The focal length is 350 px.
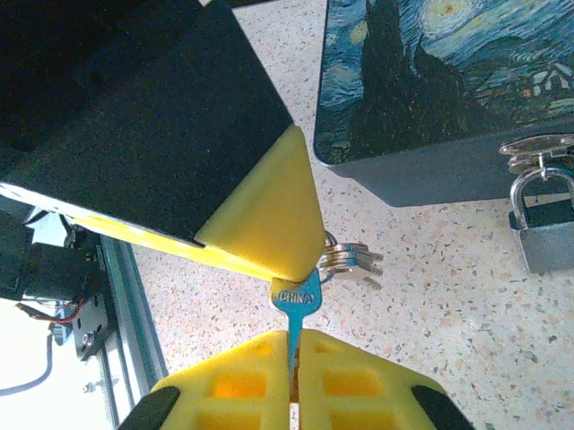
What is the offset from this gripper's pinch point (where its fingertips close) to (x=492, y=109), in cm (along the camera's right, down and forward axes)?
(6.9, -7.2, 2.6)

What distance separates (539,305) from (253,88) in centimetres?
15.9

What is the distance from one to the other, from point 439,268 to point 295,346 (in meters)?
0.13

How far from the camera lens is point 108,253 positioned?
16.32 inches

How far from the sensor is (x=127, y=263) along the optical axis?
39.0 centimetres

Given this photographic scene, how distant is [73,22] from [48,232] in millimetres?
603

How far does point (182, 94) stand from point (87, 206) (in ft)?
0.10

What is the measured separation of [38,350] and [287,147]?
570 mm

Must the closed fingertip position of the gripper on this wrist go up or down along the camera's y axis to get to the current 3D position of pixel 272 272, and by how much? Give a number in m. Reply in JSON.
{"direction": "up", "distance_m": 0.021}

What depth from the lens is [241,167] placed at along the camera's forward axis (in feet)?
0.24

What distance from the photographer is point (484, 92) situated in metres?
0.12

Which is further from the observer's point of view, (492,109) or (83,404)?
(83,404)

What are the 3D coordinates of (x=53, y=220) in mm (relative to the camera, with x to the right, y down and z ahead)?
(-381, 4, 564)

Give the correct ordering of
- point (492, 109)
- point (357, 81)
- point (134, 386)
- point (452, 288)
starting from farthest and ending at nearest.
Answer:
point (134, 386)
point (452, 288)
point (357, 81)
point (492, 109)

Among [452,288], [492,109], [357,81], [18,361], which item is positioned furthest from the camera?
[18,361]

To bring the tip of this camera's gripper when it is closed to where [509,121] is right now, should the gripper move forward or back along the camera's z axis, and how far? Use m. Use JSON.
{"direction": "forward", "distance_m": 0.022}

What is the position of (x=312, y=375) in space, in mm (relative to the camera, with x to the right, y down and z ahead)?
(5, 30, 67)

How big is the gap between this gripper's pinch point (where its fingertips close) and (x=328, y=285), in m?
0.14

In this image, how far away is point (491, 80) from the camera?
0.12 meters

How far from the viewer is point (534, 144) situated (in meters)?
0.12

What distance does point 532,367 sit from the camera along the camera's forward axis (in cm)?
15.2

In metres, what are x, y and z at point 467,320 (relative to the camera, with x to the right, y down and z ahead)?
(0.089, 0.050, 0.172)

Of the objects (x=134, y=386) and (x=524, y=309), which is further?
(x=134, y=386)

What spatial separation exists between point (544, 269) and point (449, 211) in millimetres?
53

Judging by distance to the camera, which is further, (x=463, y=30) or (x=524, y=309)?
(x=524, y=309)

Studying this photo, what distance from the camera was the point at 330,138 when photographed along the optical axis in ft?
0.52

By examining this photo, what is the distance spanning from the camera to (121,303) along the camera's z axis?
0.37m
